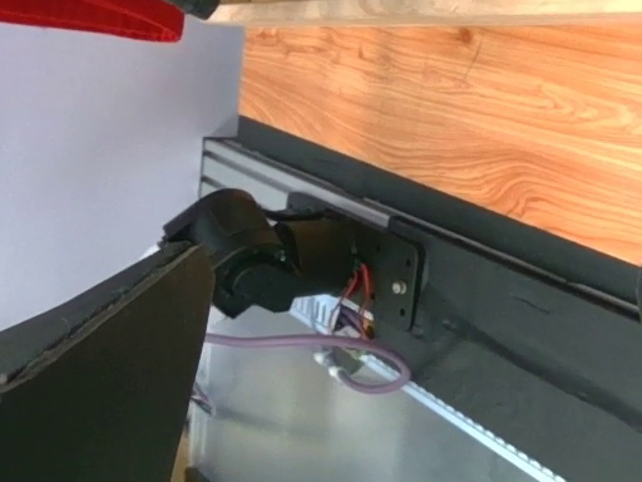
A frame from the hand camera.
I wonder if point (16, 264) is further away from the camera than point (522, 142). Reply YES or NO.
=> YES.
Give me the depth of point (510, 353).
=> By my estimate, point (510, 353) is 55.0 cm from the camera.
What distance is point (253, 380) from the camera at?
=> Seen from the camera, point (253, 380) lies at a depth of 87.8 cm.
how far is point (16, 264) from point (360, 188) in real life
=> Straight-line distance, point (360, 188) to point (16, 264): 40.3 cm.
When you look at this photo, can you tell me which of the two, point (360, 188) or point (131, 252), is positioned farther away from the camera that took it?
=> Of point (360, 188) and point (131, 252), the one sitting further away is point (131, 252).
What's the camera's distance to point (31, 254)?
=> From the lens, point (31, 254) is about 89.5 cm away.
